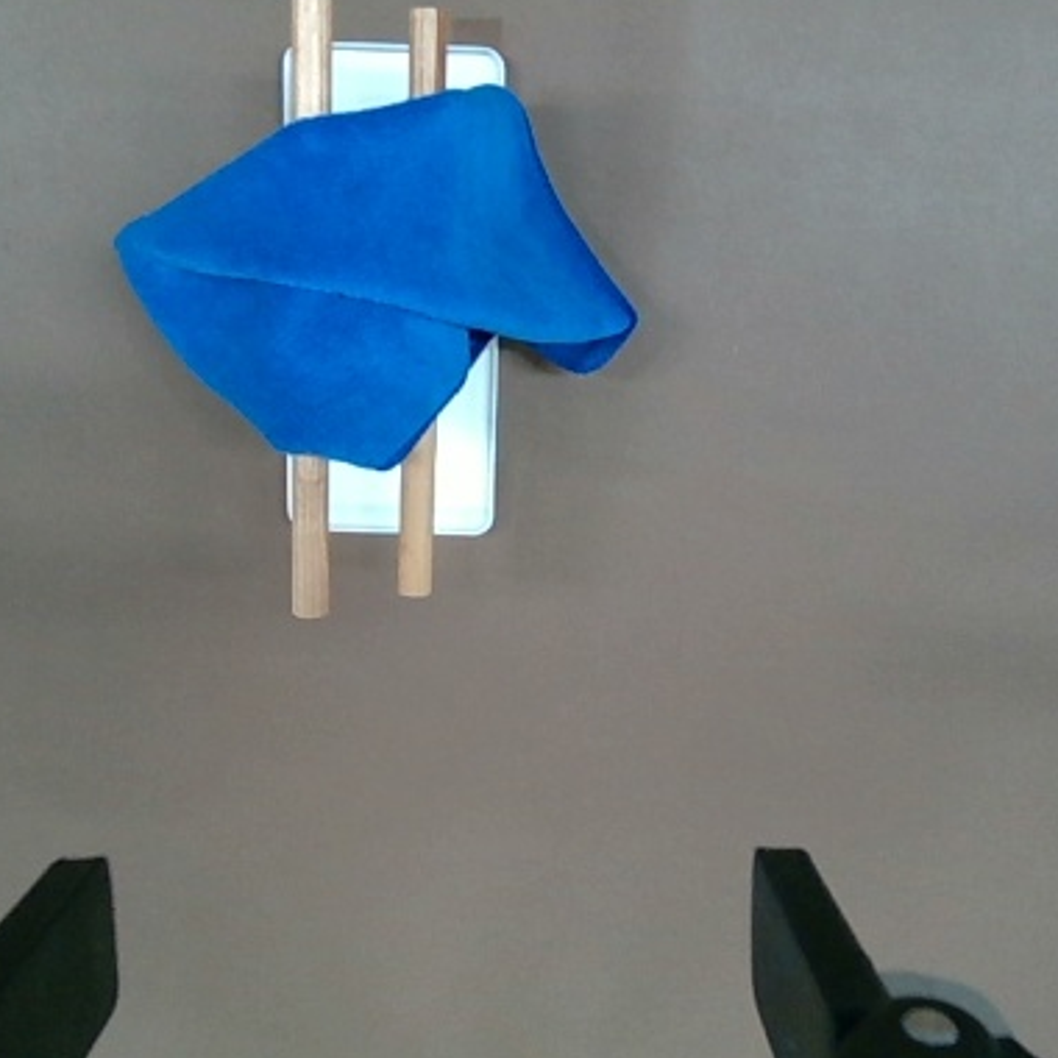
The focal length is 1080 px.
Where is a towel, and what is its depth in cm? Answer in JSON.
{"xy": [335, 277], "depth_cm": 40.0}
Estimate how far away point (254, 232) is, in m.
0.397
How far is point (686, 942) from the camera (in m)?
0.615
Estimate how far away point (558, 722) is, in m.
0.587
